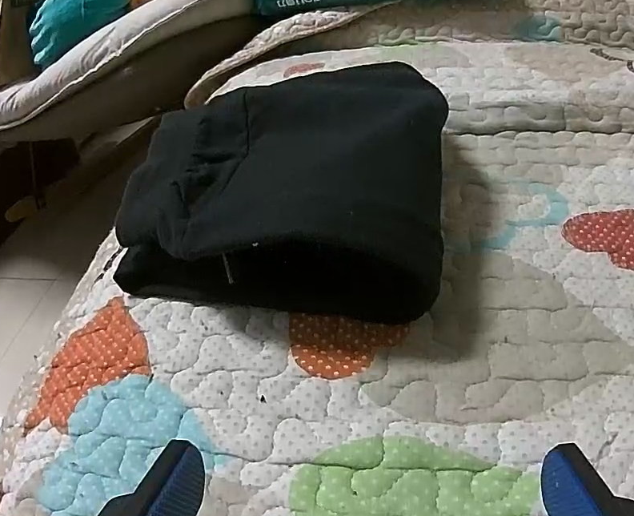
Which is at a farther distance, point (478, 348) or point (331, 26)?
point (331, 26)

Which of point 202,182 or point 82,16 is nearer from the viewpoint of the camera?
point 202,182

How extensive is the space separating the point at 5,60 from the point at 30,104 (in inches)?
5.39

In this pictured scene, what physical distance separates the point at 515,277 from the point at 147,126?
1.36 meters

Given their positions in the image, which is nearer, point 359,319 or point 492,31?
point 359,319

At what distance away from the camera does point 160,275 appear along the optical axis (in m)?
0.28

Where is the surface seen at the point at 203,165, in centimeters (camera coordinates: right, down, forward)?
(-6.8, -5.5, 28.5)

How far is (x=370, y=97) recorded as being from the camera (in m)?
0.28

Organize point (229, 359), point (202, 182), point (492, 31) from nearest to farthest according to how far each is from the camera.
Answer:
point (229, 359), point (202, 182), point (492, 31)

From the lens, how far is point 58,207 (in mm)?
1207

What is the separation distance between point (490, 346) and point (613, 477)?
0.279ft

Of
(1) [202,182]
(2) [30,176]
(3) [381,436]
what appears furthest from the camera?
(2) [30,176]

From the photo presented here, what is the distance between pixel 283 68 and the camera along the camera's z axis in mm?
531

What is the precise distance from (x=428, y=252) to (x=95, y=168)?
50.36 inches

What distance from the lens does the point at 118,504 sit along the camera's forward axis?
0.08m

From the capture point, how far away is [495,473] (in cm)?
16.7

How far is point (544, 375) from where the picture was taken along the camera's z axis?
0.20 meters

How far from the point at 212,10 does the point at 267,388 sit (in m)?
0.54

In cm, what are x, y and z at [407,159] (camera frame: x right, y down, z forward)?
(4.4, -4.9, 23.6)

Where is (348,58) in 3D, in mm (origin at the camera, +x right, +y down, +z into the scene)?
(31, -222, 517)

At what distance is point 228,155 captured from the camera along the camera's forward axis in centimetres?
29.0

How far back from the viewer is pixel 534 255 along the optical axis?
257mm

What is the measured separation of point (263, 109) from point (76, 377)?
195 mm
